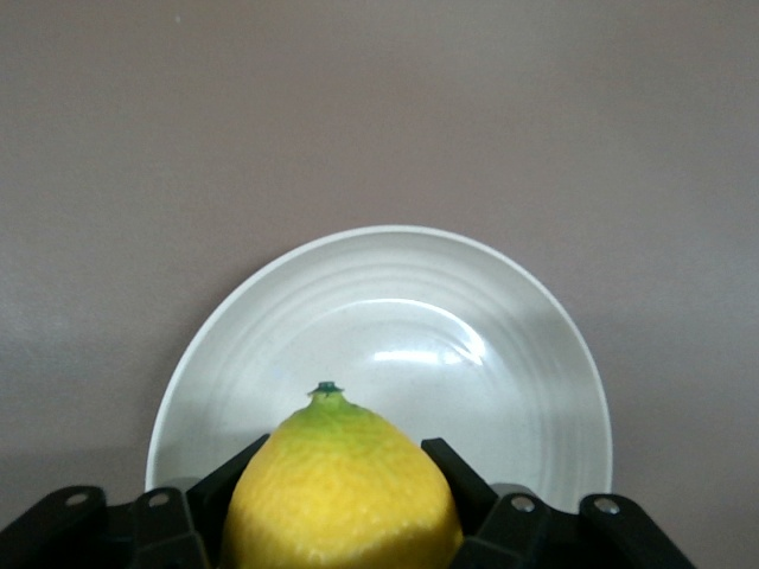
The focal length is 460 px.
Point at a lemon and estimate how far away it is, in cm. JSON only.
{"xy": [338, 492], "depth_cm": 10.1}
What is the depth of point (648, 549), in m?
0.090
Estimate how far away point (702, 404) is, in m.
0.260
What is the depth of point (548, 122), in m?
0.250
